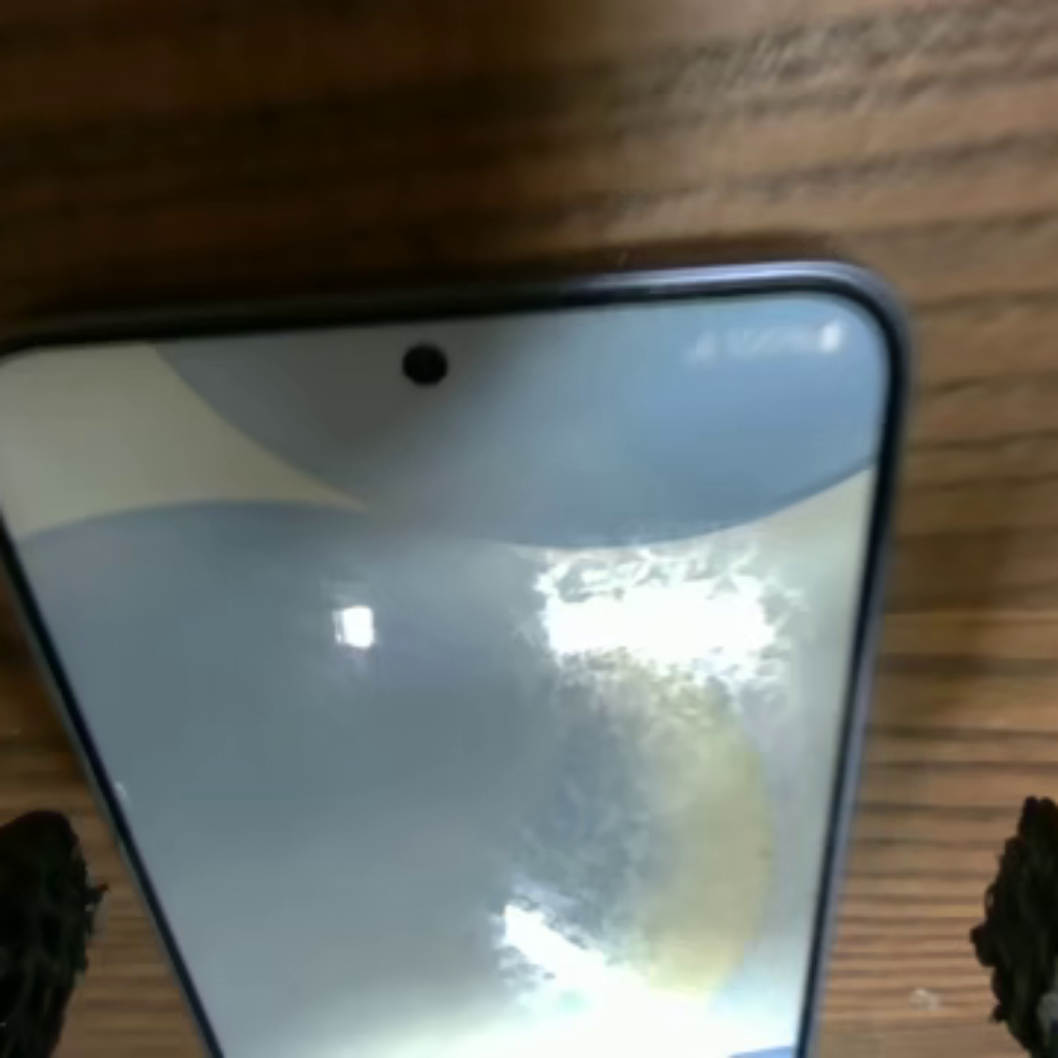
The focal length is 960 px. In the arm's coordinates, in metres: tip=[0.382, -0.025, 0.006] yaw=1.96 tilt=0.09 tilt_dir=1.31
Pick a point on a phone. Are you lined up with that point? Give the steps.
Phone: pixel (442, 548)
Going straight down, the gripper lands at: (546, 834)
Gap right in the picture ≈ -0.009 m
Gap up in the picture ≈ 0.036 m
Picture right, in the arm's axes = (cos(yaw), sin(yaw)) = (cos(1.96), sin(1.96)) = (-0.379, 0.925)
Picture up, in the arm's axes = (-sin(yaw), cos(yaw)) = (-0.925, -0.379)
Move = gap right · picture right + gap up · picture up = -0.009 · (-0.379, 0.925) + 0.036 · (-0.925, -0.379) = (-0.030, -0.022) m
Goal = tip + move = (0.382, -0.025) + (-0.030, -0.022) = (0.352, -0.047) m
Length of the move = √((-0.030)² + (-0.022)²) = 0.037 m
Lined up (within 0.02 m)? 0.037 ≥ 0.02, so no
